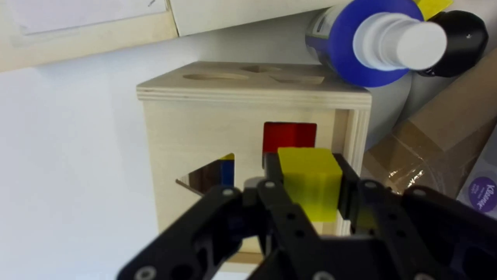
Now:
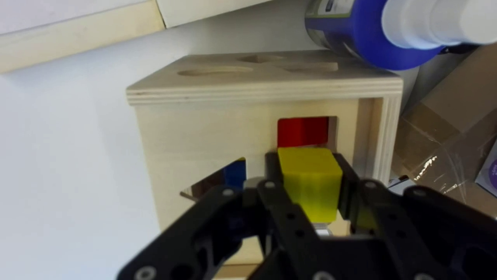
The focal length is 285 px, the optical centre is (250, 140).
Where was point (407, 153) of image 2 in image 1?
[392, 166]
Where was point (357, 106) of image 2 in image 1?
[334, 116]
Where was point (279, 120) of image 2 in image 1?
[265, 123]
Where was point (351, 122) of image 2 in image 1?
[329, 130]
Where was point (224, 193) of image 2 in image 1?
on the gripper
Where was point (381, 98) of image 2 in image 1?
[352, 111]
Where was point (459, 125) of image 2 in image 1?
[442, 143]
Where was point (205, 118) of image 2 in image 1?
[202, 116]
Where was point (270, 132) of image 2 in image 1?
[258, 134]
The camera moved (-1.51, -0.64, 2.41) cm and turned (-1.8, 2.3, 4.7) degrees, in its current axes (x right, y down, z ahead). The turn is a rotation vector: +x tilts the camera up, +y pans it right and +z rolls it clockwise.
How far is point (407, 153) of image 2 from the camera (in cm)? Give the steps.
Same point in image 1: (392, 166)
Lens distortion: small
Corrected for the turn = (392, 166) rotated by (1.8, -2.3, -4.7) degrees = (379, 146)
Disparity in x = 379 - 407 = -28 px
Pixels from centre = 379 - 250 = 129 px
Depth = (focal length × move right - pixels from centre × move ahead) / disparity = (285 × (-1.51) - 129 × 2.41) / (-28) = (-430.35 - 310.89) / (-28) = -741.24 / (-28) = 26.5 cm
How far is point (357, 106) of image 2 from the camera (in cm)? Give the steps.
Same point in image 1: (334, 116)
Lens distortion: small
Corrected for the turn = (334, 116) rotated by (1.8, -2.3, -4.7) degrees = (319, 101)
Disparity in x = 319 - 357 = -38 px
Pixels from centre = 319 - 250 = 69 px
Depth = (focal length × move right - pixels from centre × move ahead) / disparity = (285 × (-1.51) - 69 × 2.41) / (-38) = (-430.35 - 166.29) / (-38) = -596.64 / (-38) = 15.7 cm
